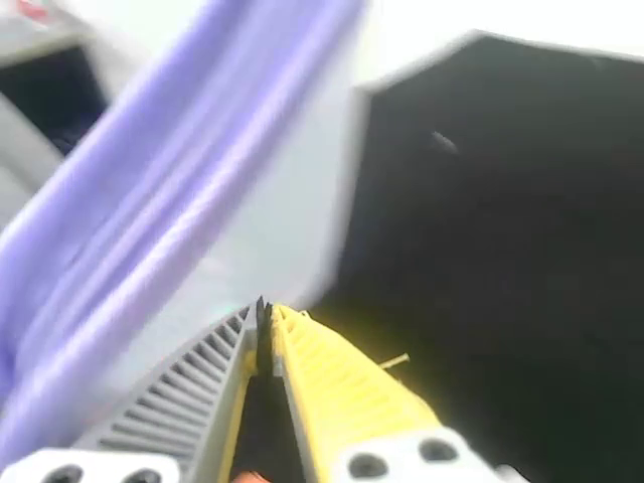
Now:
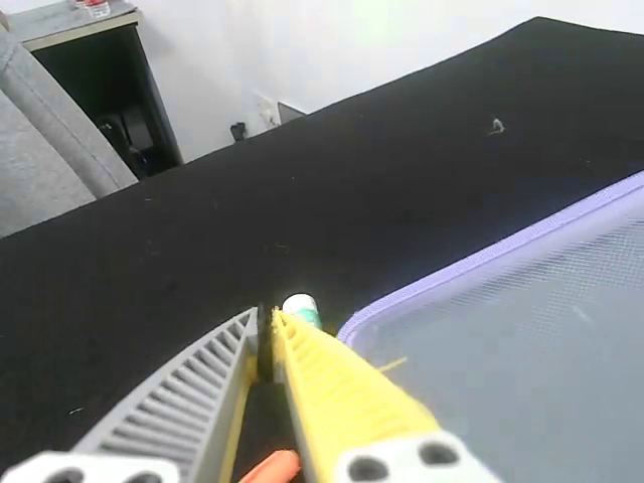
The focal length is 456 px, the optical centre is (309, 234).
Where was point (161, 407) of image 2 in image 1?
on the gripper
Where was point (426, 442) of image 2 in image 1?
on the gripper
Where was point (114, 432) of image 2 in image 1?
on the gripper
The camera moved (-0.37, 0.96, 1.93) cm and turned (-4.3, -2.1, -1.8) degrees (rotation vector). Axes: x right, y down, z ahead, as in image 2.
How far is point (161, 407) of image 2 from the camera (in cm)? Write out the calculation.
Match in image 1: it moves with the camera, so can't triangulate
Depth by eye ~ 8.9 cm
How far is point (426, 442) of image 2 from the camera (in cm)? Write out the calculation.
Match in image 1: it moves with the camera, so can't triangulate
Depth by eye ~ 7.8 cm
